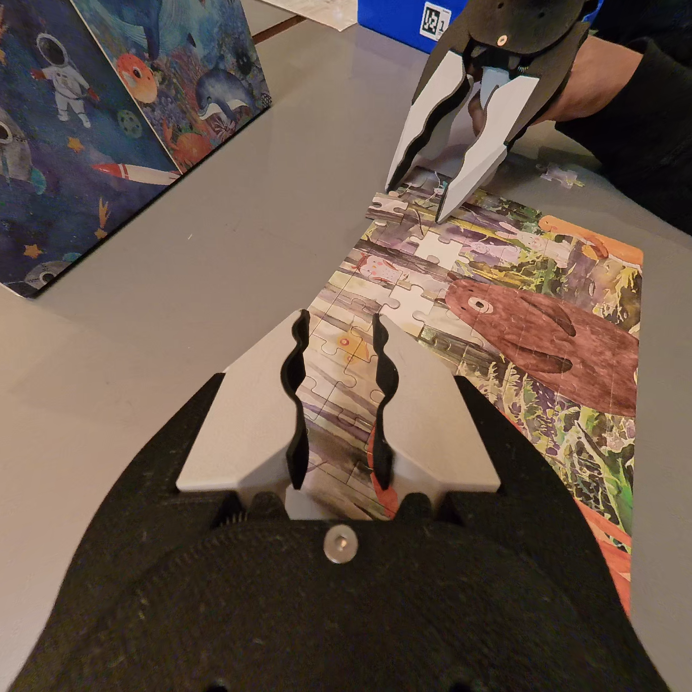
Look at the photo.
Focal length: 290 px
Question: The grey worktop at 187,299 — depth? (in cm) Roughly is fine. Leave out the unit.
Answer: 20

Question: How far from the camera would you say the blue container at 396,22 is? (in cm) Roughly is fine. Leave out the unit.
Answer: 41

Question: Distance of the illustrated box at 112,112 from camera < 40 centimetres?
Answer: Yes.

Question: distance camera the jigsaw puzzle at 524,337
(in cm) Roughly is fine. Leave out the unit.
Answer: 20

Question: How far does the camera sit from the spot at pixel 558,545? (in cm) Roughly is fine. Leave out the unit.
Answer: 5

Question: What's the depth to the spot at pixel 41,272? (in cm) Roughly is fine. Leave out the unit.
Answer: 19

